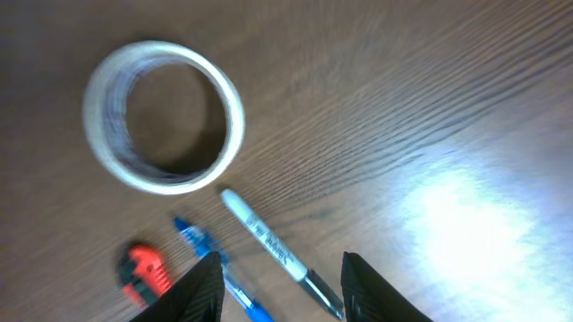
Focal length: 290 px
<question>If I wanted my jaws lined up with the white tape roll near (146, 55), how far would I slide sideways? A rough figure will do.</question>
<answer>left by 8 centimeters</answer>
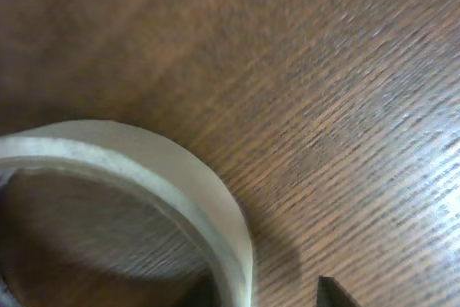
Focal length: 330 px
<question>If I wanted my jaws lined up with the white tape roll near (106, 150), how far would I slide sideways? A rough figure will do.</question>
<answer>left by 4 centimeters</answer>
